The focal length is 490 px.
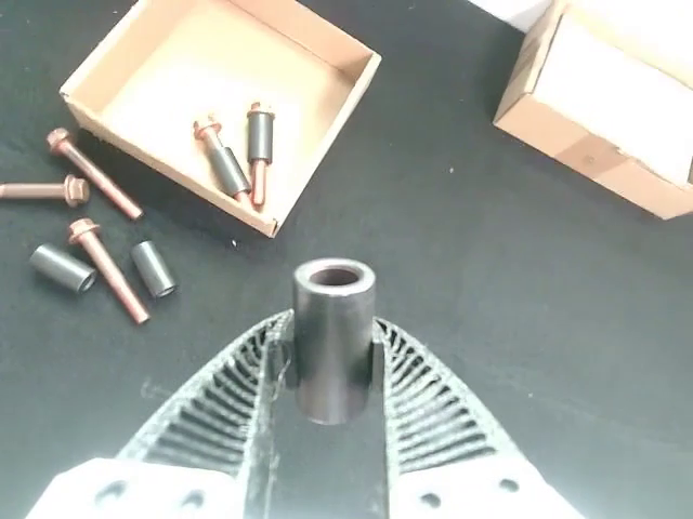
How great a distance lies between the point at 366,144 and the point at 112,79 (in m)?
0.19

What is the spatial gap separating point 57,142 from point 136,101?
5.9cm

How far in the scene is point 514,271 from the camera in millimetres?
390

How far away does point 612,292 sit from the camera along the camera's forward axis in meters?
0.40

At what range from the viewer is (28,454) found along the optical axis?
289mm

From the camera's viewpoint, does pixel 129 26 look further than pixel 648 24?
No

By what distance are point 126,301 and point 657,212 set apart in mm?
430

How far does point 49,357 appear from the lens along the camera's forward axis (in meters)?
0.31

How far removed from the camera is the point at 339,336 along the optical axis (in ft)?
0.37

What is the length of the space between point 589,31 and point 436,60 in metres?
0.13

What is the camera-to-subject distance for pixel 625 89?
1.323 ft

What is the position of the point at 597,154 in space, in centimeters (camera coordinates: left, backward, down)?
(-20.6, -39.7, -8.0)

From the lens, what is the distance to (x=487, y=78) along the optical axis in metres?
0.43

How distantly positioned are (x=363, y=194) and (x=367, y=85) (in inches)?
3.34

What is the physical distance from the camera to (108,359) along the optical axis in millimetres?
313

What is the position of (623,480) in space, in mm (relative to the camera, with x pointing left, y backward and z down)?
(-207, -362, 168)

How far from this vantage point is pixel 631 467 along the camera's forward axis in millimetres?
366

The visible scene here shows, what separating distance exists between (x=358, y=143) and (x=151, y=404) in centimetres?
24.0

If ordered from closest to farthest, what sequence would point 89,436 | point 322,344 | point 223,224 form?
point 322,344 → point 89,436 → point 223,224

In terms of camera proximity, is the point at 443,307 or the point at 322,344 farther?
the point at 443,307

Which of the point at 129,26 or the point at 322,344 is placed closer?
the point at 322,344

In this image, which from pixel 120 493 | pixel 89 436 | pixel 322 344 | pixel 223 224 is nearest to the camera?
pixel 120 493

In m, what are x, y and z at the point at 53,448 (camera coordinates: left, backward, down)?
(0.172, -0.293, 0.116)
